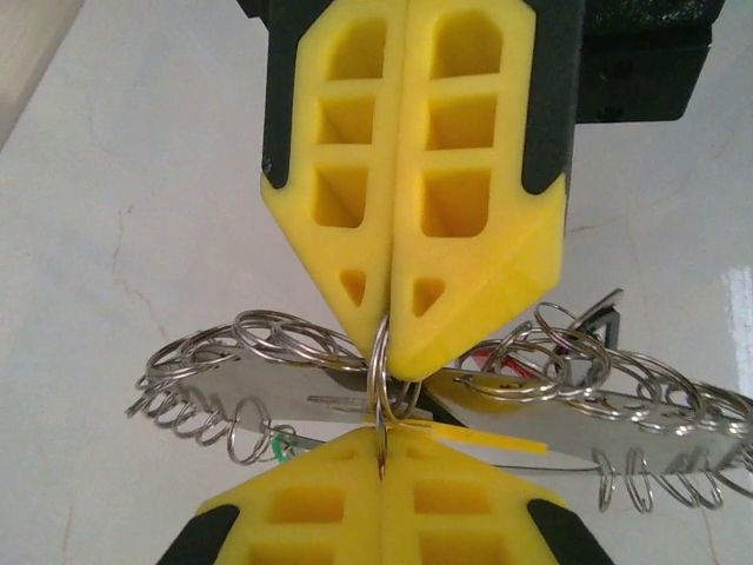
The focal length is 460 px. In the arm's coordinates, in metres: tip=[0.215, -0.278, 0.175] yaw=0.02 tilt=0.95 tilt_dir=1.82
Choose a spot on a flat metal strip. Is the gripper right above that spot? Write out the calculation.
Flat metal strip: at (330, 398)
Spot straight below the gripper: (486, 489)
Error right in the image: about -0.016 m
Error up in the image: about 0.014 m
Image right, in the arm's axes = (cos(yaw), sin(yaw)) = (cos(0.02), sin(0.02)) = (1.000, 0.020)
Image up, in the arm's axes = (-sin(yaw), cos(yaw)) = (-0.020, 1.000)
Move = error right * image right + error up * image up = -0.016 * (1.000, 0.020) + 0.014 * (-0.020, 1.000) = (-0.016, 0.014) m
New position = tip + move = (0.215, -0.278) + (-0.016, 0.014) = (0.199, -0.264) m
Length of the move = sqrt((-0.016)^2 + 0.014^2) = 0.021 m
Lined up (within 0.02 m)? 0.021 >= 0.02, so no
